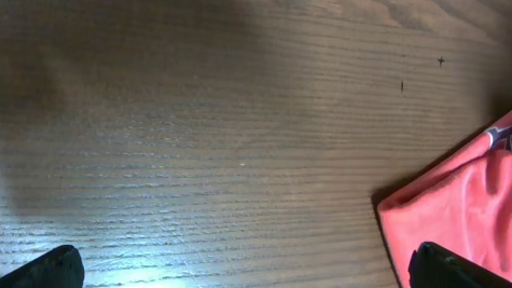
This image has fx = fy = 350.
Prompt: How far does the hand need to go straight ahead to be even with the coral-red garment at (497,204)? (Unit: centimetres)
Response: I'd say 12.8 centimetres.

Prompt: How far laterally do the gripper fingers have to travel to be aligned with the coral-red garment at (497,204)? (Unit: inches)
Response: That's 7.0 inches right.

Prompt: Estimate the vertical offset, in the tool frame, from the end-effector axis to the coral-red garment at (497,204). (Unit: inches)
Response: The gripper should go 3.0 inches down.

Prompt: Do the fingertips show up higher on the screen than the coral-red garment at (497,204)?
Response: No.

